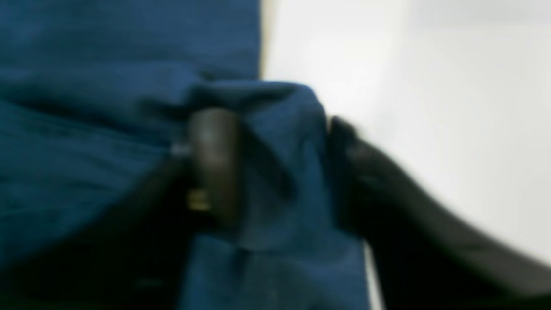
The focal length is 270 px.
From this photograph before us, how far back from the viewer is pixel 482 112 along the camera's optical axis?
11.5 centimetres

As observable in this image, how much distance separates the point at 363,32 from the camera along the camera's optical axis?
110 millimetres

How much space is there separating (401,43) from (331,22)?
3.1 centimetres

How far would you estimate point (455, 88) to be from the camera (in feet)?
0.37

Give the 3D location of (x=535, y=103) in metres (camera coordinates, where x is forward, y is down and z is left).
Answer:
(0.115, -0.023, -0.114)

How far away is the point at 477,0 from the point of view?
0.11 meters

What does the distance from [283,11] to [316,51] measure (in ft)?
0.07

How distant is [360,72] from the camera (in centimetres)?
11.2

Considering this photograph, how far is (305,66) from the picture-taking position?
11.0 cm

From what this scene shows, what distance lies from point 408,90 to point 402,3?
3.5cm

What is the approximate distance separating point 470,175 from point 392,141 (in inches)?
1.53

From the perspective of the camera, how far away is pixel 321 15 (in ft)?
0.36

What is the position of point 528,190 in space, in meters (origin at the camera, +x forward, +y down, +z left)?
(0.119, 0.016, -0.115)

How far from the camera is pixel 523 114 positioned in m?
0.12

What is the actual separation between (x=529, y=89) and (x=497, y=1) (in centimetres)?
4.0

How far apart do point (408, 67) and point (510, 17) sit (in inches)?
1.91

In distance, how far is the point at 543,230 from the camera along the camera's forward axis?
121 mm

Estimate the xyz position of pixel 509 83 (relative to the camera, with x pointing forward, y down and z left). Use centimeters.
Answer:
(11.4, -3.1, -10.1)
